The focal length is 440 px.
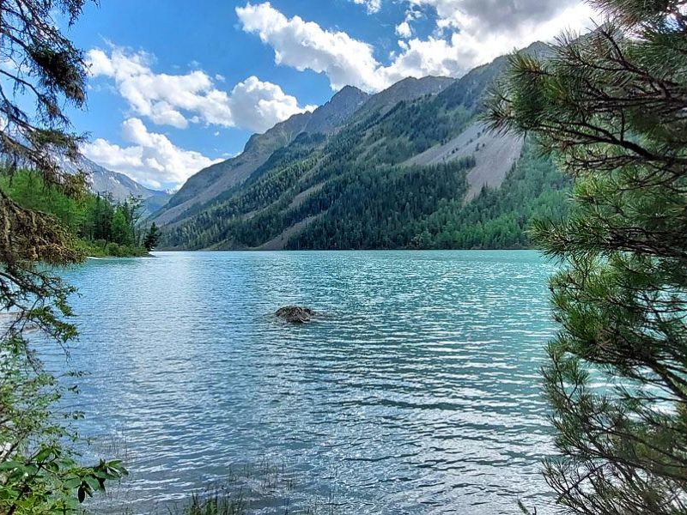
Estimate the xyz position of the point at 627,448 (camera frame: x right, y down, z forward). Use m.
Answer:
(2.82, 1.91, 4.46)

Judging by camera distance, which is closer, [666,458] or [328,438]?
[666,458]

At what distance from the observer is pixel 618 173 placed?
438 cm

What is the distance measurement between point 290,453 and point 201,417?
381 centimetres

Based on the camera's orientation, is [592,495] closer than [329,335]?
Yes

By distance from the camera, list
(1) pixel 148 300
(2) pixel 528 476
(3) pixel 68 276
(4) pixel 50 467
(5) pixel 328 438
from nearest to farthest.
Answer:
(4) pixel 50 467, (2) pixel 528 476, (5) pixel 328 438, (1) pixel 148 300, (3) pixel 68 276

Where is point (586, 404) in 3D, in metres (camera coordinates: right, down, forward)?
(2.62, 1.60, 4.83)

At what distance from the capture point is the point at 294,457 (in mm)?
10700

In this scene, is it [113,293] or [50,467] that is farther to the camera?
[113,293]

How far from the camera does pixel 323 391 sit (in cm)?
1594

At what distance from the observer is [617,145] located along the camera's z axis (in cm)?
403

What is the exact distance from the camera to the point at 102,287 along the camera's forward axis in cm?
4834

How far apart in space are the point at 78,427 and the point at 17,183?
7.35 metres

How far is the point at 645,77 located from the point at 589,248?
1.55 meters

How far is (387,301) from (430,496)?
101ft

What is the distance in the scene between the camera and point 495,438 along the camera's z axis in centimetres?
1190

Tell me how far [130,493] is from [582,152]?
9.92m

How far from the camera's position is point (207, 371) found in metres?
18.5

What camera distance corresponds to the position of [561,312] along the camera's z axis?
497cm

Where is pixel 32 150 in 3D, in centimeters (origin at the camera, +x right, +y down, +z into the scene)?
(-577, -198, 794)

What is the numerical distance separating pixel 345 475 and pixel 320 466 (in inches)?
28.9

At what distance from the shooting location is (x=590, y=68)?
3.51 m

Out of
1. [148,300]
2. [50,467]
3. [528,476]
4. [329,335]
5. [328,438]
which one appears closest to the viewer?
[50,467]
